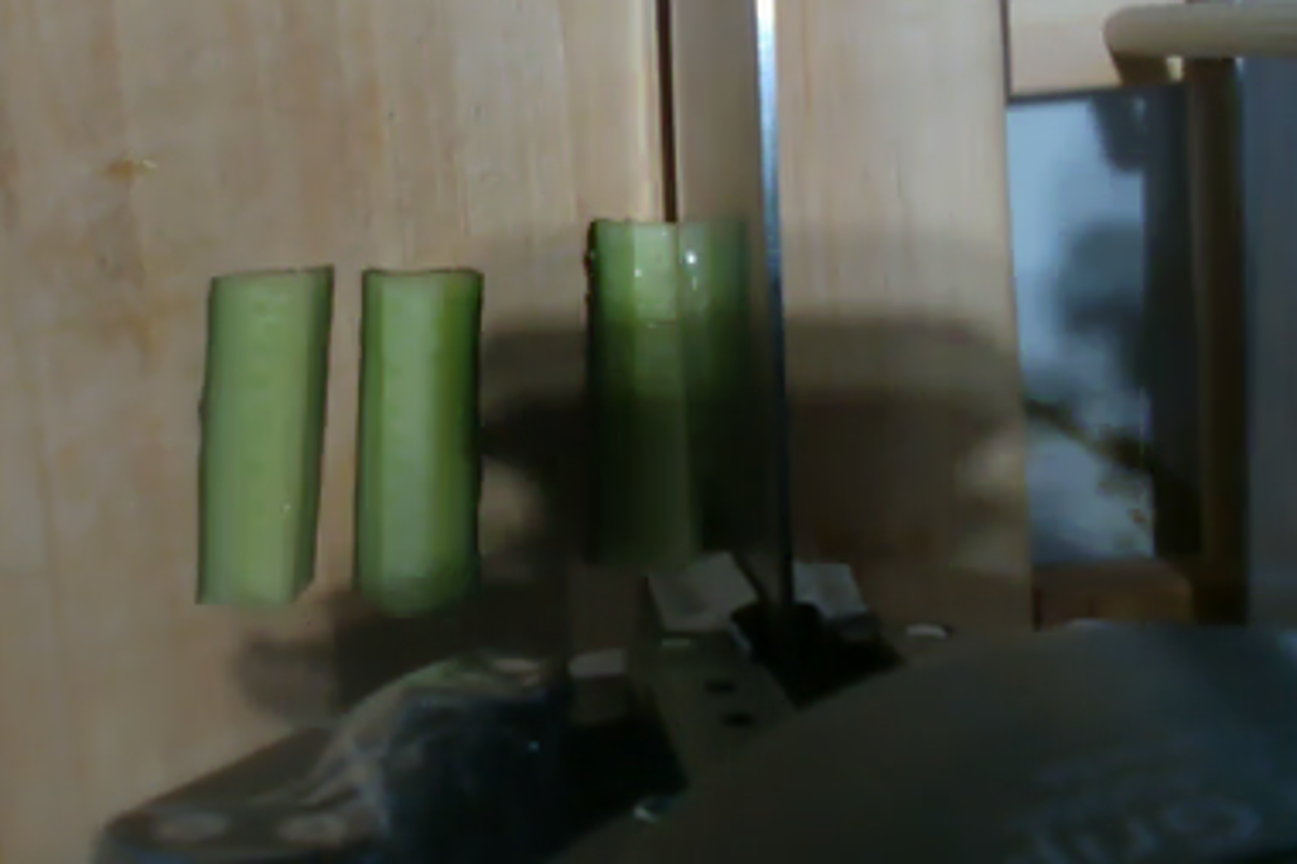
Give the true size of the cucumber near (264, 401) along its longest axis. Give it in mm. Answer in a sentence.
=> My estimate is 60 millimeters.
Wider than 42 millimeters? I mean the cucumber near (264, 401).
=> No.
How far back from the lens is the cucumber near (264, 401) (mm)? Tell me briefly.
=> Close to 272 millimeters.
